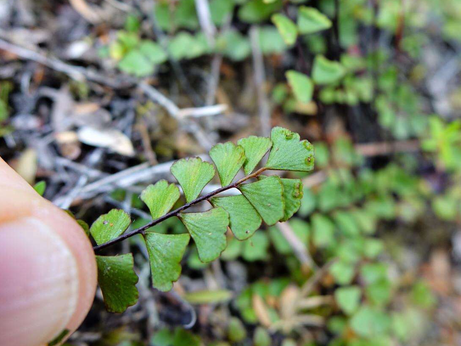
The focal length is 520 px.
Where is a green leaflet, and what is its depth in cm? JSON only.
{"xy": [165, 257], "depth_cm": 5.3}
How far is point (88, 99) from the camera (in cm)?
8.4
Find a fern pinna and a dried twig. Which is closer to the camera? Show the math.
Fern pinna: at (208, 222), depth ≈ 5.4 cm
Dried twig: at (33, 55), depth ≈ 8.4 cm
Depths: 5.4 < 8.4
Answer: fern pinna
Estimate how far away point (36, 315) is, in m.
0.04
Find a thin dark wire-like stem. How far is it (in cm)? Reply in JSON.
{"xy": [178, 211], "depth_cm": 5.3}
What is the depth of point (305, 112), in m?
0.10
